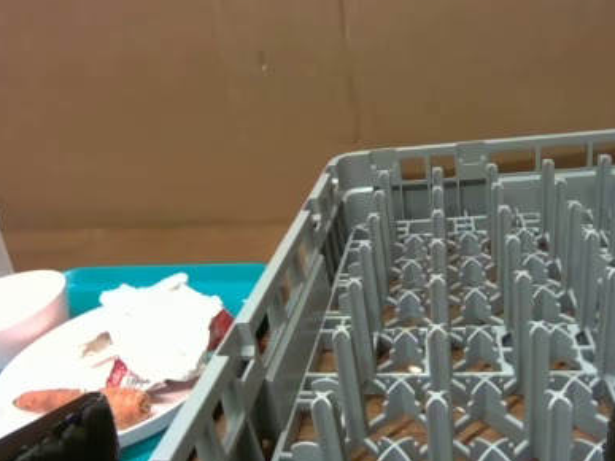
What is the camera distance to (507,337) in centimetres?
37.0

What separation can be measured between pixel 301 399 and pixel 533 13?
424 mm

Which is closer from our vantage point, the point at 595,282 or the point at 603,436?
the point at 603,436

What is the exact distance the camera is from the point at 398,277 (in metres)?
0.48

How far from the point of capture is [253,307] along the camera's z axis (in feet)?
1.00

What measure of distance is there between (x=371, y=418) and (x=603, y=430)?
140 mm

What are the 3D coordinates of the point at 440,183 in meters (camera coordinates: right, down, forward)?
(0.144, -0.050, 0.543)

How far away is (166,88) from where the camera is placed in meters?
0.66

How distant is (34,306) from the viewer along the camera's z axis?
1.782 ft

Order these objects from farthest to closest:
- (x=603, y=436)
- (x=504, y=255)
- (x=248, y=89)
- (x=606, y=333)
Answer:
(x=248, y=89)
(x=504, y=255)
(x=606, y=333)
(x=603, y=436)

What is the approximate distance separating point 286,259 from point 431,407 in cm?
16.8

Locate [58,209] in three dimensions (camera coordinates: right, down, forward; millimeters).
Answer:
(-372, -32, 814)

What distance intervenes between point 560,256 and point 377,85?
0.881 ft

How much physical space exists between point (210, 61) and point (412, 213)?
29.6 cm

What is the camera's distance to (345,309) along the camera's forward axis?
429 millimetres

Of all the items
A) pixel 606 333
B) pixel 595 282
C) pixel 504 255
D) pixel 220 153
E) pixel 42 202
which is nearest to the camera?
pixel 606 333

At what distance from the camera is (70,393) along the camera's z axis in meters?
0.39

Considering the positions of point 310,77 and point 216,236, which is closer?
point 310,77

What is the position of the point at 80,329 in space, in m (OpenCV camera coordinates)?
(-0.204, 0.090, 0.486)

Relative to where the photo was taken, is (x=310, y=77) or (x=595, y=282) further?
(x=310, y=77)

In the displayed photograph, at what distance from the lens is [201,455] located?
0.773 ft

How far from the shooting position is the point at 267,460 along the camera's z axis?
311 millimetres

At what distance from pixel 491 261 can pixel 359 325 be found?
19.5 cm
